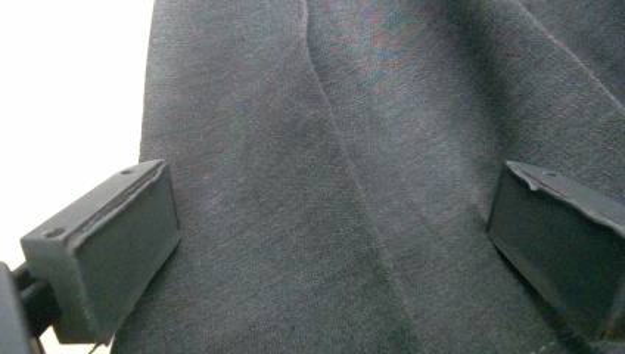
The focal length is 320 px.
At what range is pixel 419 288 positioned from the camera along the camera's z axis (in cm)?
8.7

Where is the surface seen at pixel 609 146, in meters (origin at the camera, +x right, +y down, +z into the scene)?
(0.087, -0.009, 0.092)

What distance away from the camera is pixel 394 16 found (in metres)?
0.129

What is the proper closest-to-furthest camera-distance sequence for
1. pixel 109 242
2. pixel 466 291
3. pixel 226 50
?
pixel 109 242 → pixel 466 291 → pixel 226 50

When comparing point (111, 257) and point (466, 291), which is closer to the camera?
point (111, 257)

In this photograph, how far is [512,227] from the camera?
82 millimetres

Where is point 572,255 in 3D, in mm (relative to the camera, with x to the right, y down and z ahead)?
(55, 17, 66)

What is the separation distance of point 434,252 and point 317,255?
0.033 m

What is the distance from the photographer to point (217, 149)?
0.101 m

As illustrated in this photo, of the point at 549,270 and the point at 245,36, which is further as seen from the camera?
the point at 245,36

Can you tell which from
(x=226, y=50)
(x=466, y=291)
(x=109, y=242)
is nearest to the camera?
(x=109, y=242)

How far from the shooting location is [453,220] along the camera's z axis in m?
0.094

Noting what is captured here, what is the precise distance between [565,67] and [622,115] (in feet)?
0.070

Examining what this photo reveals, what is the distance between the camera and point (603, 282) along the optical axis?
6.1 cm

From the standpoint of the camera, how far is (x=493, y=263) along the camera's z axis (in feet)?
0.288

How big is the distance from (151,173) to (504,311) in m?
0.097

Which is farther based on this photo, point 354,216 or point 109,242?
point 354,216

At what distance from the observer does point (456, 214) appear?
9.5 cm

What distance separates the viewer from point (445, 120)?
0.108 meters

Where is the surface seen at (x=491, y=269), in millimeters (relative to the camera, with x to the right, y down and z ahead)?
(50, 25, 87)

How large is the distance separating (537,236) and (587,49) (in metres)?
0.095

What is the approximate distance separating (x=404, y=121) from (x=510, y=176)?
0.119 feet

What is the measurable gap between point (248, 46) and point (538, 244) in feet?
0.363
